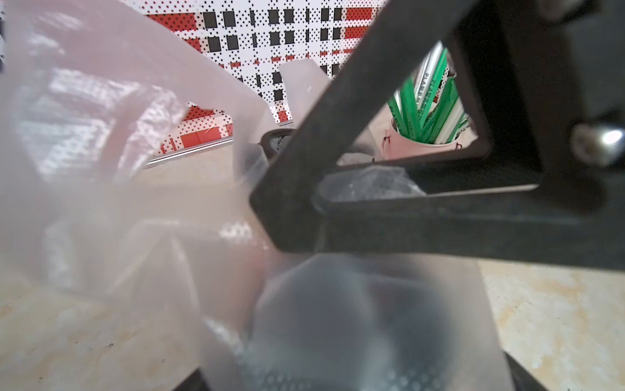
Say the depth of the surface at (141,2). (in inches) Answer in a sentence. In this image, the depth of the surface at (141,2) is roughly 18 inches.
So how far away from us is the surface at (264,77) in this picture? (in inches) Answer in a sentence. The distance from the camera to the surface at (264,77) is 23 inches.
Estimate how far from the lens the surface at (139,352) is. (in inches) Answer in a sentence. From the lens, the surface at (139,352) is about 11 inches away.
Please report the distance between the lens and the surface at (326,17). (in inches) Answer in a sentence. The estimated depth of the surface at (326,17) from the camera is 23 inches.
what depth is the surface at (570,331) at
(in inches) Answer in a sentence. From the lens, the surface at (570,331) is about 10 inches away.
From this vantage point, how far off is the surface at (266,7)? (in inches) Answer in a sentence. Relative to the camera, the surface at (266,7) sits at a depth of 21 inches.
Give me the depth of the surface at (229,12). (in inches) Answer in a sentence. The range from the camera to the surface at (229,12) is 20 inches.
